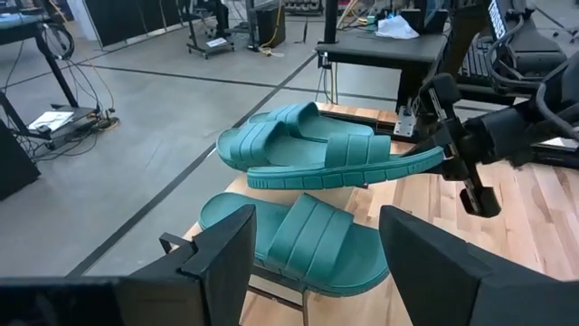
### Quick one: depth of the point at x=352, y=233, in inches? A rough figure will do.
15 inches.

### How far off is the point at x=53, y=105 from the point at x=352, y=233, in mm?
3744 millimeters.

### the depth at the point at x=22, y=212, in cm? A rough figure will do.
196 centimeters.

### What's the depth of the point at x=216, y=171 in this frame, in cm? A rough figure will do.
223 centimeters.

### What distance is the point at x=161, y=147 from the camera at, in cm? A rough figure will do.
254 centimeters.

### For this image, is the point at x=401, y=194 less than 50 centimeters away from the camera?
No.

